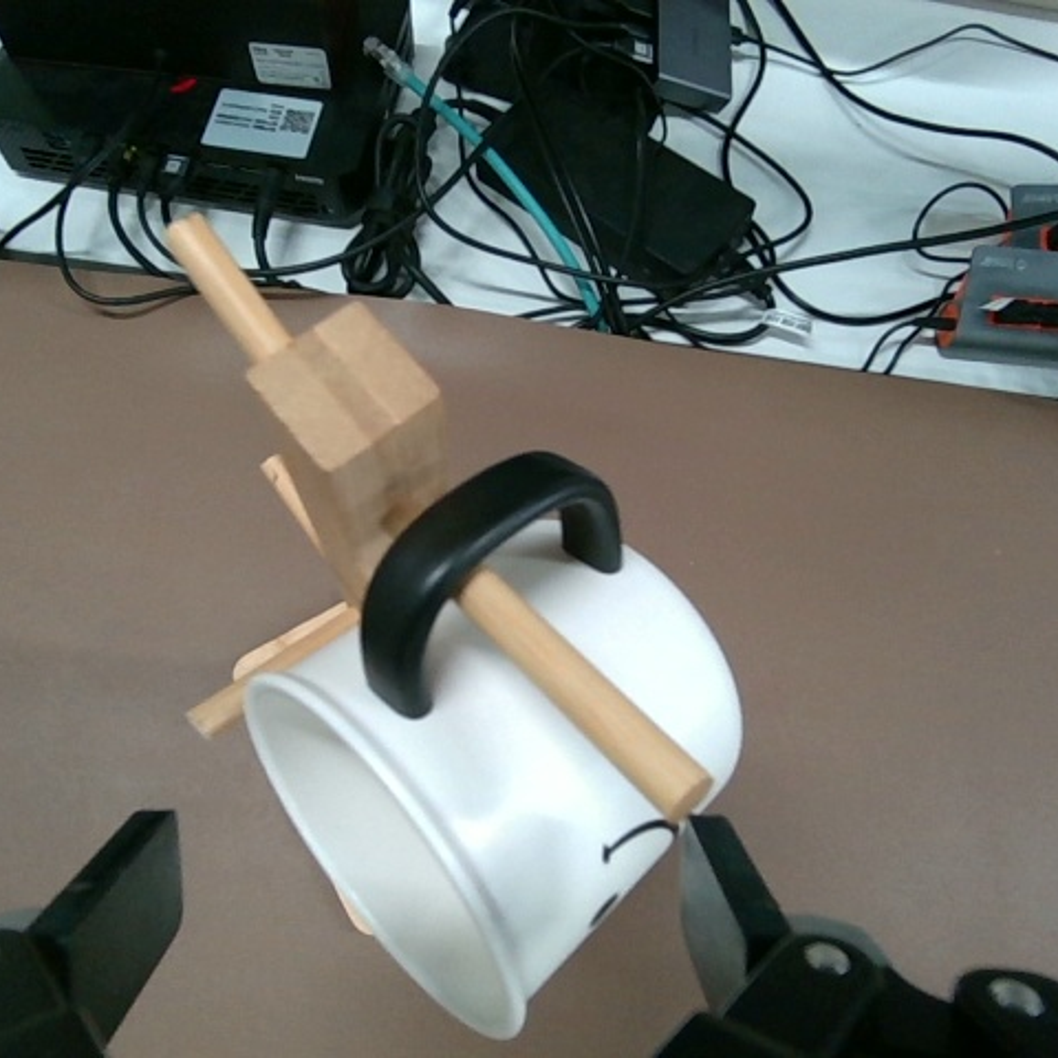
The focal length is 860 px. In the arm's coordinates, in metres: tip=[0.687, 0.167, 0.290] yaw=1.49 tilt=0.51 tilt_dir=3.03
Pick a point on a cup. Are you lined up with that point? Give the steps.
Cup: at (523, 772)
Going straight down, the gripper lands at: (431, 861)
Offset right in the picture ≈ 0.018 m
Offset up in the picture ≈ 0.015 m
Picture right, in the arm's axes = (cos(yaw), sin(yaw)) = (cos(1.49), sin(1.49)) = (0.081, 0.997)
Picture up, in the arm's axes = (-sin(yaw), cos(yaw)) = (-0.997, 0.081)
Move = offset right × picture right + offset up × picture up = 0.018 × (0.081, 0.997) + 0.015 × (-0.997, 0.081) = (-0.013, 0.019) m
New position = tip + move = (0.687, 0.167) + (-0.013, 0.019) = (0.674, 0.186) m
Distance to move = √((-0.013)² + 0.019²) = 0.023 m
Lined up (within 0.02 m)? 0.023 ≥ 0.02, so no
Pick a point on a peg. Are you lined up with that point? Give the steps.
Peg: at (571, 691)
Going straight down, the gripper lands at: (431, 861)
Offset right in the picture ≈ 0.024 m
Offset up in the picture ≈ 0.023 m
Picture right, in the arm's axes = (cos(yaw), sin(yaw)) = (cos(1.49), sin(1.49)) = (0.081, 0.997)
Picture up, in the arm's axes = (-sin(yaw), cos(yaw)) = (-0.997, 0.081)
Move = offset right × picture right + offset up × picture up = 0.024 × (0.081, 0.997) + 0.023 × (-0.997, 0.081) = (-0.021, 0.026) m
New position = tip + move = (0.687, 0.167) + (-0.021, 0.026) = (0.666, 0.193) m
Distance to move = √((-0.021)² + 0.026²) = 0.033 m
Lined up (within 0.02 m)? 0.033 ≥ 0.02, so no
